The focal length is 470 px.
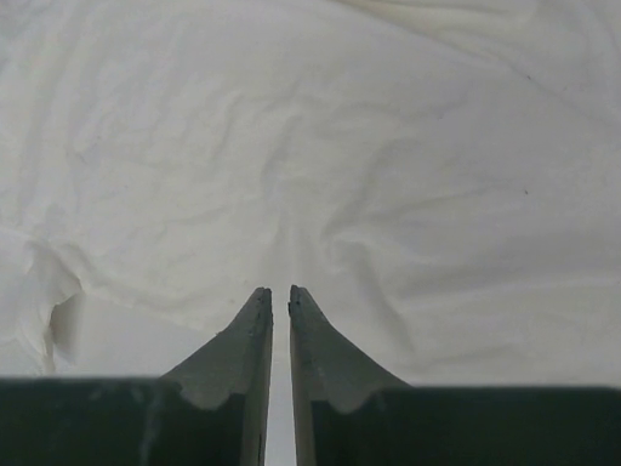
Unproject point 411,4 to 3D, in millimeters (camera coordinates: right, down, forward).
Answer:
(57, -130, 273)

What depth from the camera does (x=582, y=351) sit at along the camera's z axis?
0.865ft

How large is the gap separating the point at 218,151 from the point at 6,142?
7.74 inches

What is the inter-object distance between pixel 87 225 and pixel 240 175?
0.138m

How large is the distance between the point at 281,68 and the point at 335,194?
8.7cm

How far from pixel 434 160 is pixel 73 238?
0.913 ft

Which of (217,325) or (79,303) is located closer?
(217,325)

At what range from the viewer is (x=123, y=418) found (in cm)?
3.4

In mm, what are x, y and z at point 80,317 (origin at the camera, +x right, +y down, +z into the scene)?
(-186, 68, 372)

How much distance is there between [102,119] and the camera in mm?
346

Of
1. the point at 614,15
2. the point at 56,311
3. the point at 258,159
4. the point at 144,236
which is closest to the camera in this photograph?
the point at 614,15

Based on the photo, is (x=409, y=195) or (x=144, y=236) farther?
(x=144, y=236)

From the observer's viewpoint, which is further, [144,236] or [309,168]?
[144,236]

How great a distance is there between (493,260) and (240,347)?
8.43 inches

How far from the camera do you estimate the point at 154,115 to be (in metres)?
0.332

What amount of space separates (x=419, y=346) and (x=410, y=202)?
0.088 meters

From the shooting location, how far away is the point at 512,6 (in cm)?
25.8

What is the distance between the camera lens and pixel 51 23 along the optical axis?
34.9 cm

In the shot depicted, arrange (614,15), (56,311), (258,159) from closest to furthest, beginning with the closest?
(614,15), (258,159), (56,311)

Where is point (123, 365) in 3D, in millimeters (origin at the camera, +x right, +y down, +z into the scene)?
(-148, 105, 364)

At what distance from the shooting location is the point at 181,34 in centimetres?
31.9

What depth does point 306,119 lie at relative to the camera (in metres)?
0.299

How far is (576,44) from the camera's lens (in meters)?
0.251
